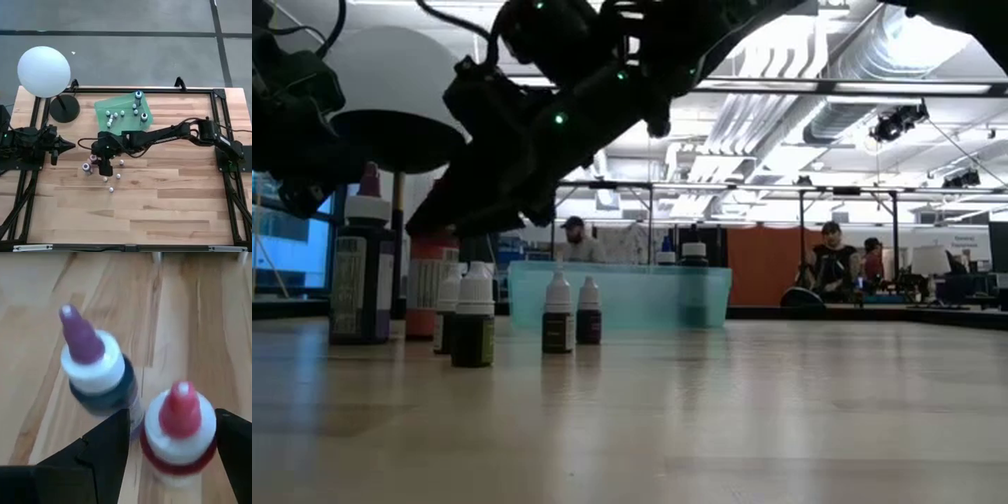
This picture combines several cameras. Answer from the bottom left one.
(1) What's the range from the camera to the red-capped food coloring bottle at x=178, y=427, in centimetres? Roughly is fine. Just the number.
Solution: 8
